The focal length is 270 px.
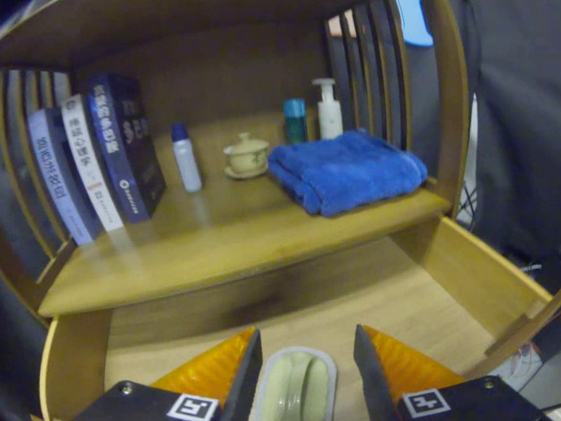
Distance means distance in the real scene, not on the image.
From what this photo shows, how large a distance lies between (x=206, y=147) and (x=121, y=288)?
0.37m

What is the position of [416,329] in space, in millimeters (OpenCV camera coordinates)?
(150, 151, 242)

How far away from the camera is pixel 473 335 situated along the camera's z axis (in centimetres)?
20.8

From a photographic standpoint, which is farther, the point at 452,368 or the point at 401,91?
the point at 401,91

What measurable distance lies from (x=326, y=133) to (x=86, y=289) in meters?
0.48

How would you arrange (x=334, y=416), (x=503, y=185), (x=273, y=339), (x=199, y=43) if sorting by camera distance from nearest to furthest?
(x=334, y=416) → (x=273, y=339) → (x=199, y=43) → (x=503, y=185)

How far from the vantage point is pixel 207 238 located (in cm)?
29.7

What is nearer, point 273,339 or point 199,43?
point 273,339

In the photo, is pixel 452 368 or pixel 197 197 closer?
pixel 452 368

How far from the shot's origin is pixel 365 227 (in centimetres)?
26.9

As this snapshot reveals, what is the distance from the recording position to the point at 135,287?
22.9 cm

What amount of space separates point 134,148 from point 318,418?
0.47m

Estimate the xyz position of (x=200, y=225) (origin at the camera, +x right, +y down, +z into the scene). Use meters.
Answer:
(-0.102, 0.020, 0.330)

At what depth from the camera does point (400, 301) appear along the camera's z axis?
28.6cm

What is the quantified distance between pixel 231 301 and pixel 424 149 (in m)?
0.73

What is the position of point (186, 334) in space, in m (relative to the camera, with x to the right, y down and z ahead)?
(-0.125, 0.175, 0.289)

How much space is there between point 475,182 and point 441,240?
98.9cm

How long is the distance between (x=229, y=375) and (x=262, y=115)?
521 mm

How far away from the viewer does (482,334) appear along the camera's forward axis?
0.20 meters

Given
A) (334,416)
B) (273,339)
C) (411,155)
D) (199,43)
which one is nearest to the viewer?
(334,416)

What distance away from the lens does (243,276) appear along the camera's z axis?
23.7 cm

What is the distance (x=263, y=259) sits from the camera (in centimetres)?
24.4

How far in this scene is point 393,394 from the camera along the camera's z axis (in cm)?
6.4
